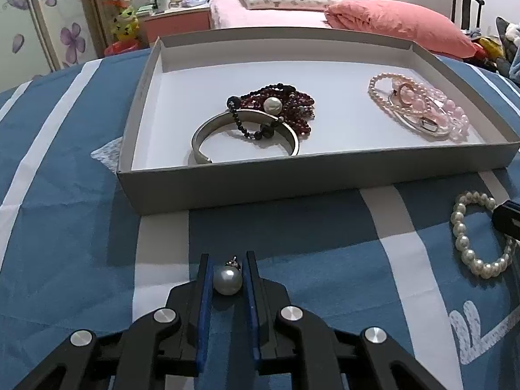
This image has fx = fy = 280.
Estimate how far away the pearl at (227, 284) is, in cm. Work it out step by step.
True span ≈ 1.4 cm
Edges: (227, 264), (227, 295)
Span in pixels = 295 - 264 = 31 px
Depth = focal length * true span / span in pixels = 280 * 1.4 / 31 = 12.6 cm
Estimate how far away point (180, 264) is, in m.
0.13
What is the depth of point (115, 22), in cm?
161.8
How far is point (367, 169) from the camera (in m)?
0.14
